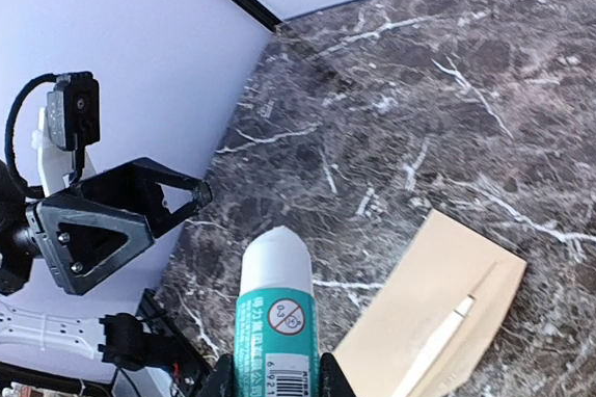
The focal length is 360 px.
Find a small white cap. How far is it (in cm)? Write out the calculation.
Position in the image: (276, 259)
Opposite edges: (243, 260), (310, 260)
Size in pixels = 310 - 243 = 67 px
True size: about 2.0 cm
Depth = focal length * true size / size in pixels = 360 * 2.0 / 67 = 10.7 cm
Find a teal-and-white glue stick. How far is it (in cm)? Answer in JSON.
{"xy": [276, 355], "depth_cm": 7.9}
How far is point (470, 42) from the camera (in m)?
0.397
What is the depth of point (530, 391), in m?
0.217
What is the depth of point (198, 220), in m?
0.704
